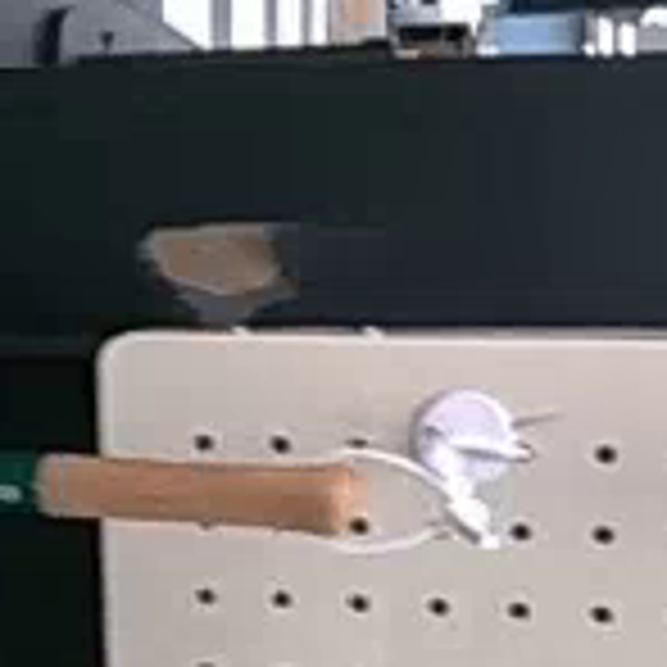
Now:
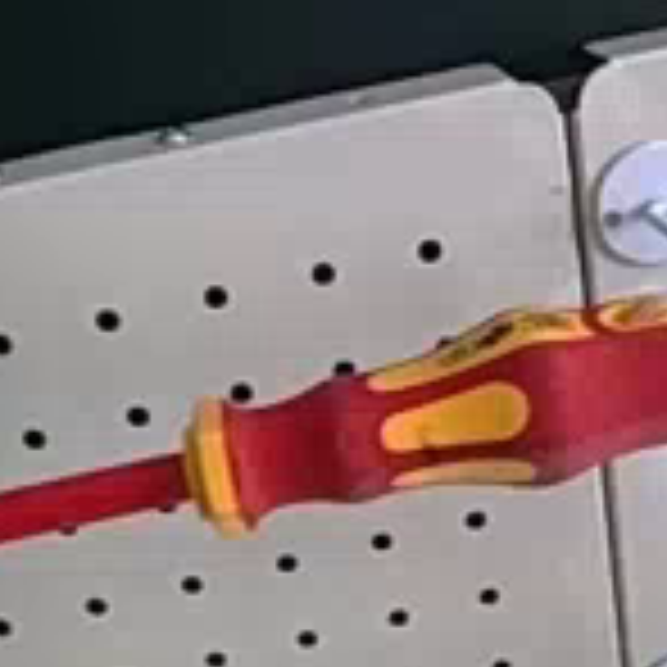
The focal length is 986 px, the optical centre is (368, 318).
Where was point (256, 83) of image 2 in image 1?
out of view
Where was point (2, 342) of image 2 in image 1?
out of view
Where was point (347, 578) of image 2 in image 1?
out of view
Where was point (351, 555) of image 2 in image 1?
out of view
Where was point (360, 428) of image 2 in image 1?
out of view
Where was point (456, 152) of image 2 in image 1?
out of view
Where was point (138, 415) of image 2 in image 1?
out of view
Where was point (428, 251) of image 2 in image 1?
out of view
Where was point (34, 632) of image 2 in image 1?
out of view
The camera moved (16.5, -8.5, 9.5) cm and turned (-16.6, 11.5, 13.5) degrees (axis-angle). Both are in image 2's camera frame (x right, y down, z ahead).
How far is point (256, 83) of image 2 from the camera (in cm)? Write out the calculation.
In image 1: out of view, so can't triangulate
Estimated depth ≈ 26.6 cm
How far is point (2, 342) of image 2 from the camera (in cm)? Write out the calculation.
In image 1: out of view, so can't triangulate
Estimated depth ≈ 26.4 cm
